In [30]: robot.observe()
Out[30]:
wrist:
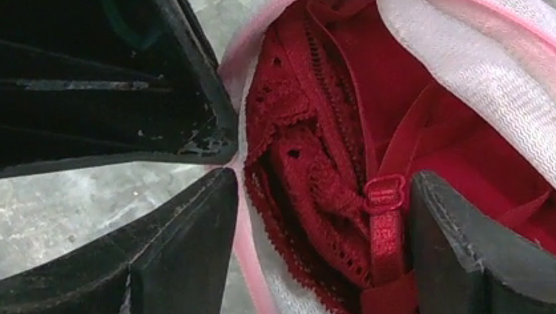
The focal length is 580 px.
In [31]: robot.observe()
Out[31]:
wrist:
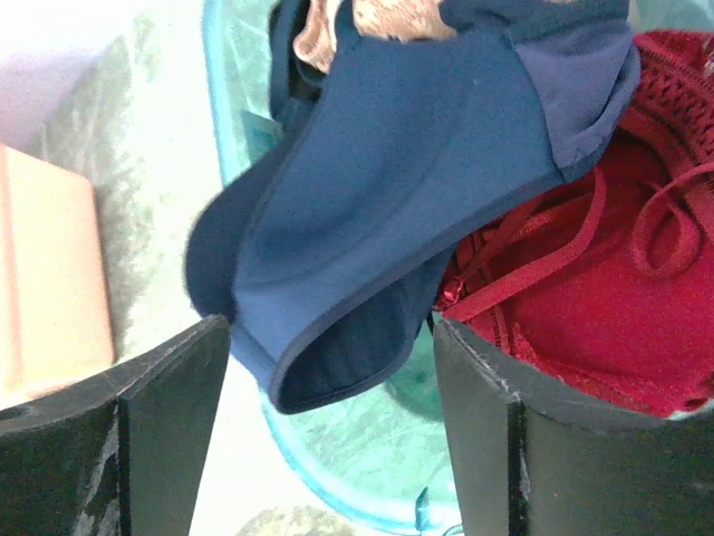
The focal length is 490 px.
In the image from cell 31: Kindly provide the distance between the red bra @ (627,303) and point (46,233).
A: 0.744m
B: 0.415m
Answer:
B
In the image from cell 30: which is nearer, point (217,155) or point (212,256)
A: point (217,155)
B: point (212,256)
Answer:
B
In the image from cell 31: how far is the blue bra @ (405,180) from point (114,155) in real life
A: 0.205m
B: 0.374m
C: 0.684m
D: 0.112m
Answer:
B
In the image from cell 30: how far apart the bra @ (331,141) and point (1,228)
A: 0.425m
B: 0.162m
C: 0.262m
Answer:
B
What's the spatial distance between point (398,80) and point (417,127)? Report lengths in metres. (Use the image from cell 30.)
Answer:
0.014m
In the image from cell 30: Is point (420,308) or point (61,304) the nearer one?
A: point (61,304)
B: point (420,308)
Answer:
A
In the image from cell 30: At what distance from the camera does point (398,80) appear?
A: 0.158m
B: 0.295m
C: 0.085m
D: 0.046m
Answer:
A
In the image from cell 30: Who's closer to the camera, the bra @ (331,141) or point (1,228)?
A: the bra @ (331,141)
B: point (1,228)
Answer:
A
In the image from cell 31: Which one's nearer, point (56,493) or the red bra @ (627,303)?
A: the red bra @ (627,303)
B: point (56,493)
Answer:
B
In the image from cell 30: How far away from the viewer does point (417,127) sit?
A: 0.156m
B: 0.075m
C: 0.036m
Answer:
A
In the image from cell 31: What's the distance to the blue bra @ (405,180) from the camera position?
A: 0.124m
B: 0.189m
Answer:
B
